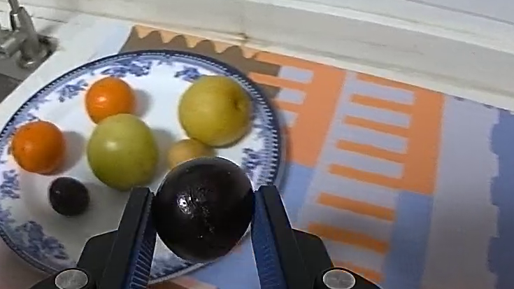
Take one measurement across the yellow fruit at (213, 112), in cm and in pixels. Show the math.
Real size ≈ 5.1 cm
Endpoints: (177, 112), (252, 112)
Size in the image = 252 - 177 = 75 px
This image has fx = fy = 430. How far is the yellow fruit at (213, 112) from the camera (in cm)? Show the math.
Depth = focal length * real size / size in the image = 430 * 5.1 / 75 = 29.2 cm
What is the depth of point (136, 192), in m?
0.116
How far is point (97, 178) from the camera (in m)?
0.273
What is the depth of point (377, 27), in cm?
34.0
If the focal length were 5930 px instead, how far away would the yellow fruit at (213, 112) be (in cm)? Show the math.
Depth = focal length * real size / size in the image = 5930 * 5.1 / 75 = 403.2 cm
